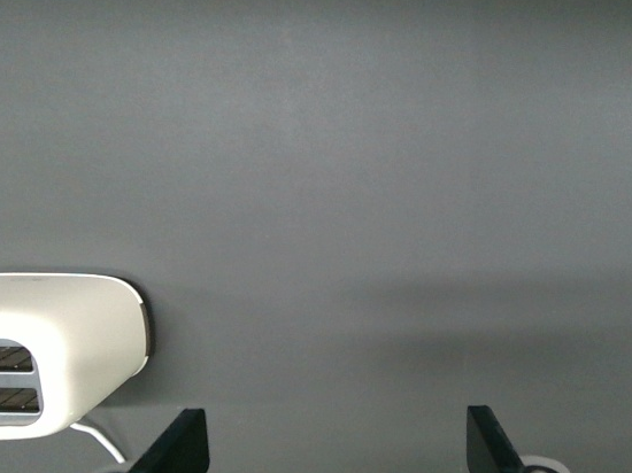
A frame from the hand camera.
Q1. Operator question: is the white appliance at [64, 355] on the right of the gripper? Return a boolean.
A1. False

Q2. Ignoring left-right and up-down, how far ahead of the fingers along the gripper's axis is the white appliance at [64, 355]?
A2. The forward offset of the white appliance at [64, 355] from the gripper's fingertips along the gripper's pointing direction is 0.25 meters.

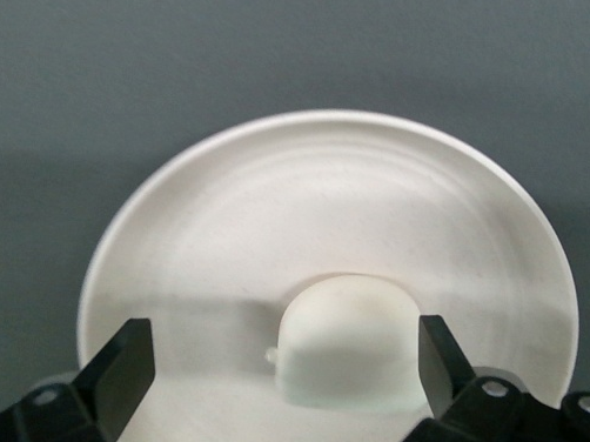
Q3. Operator question: is the white bun at [348, 348] on the right of the gripper? Return a boolean.
A3. True

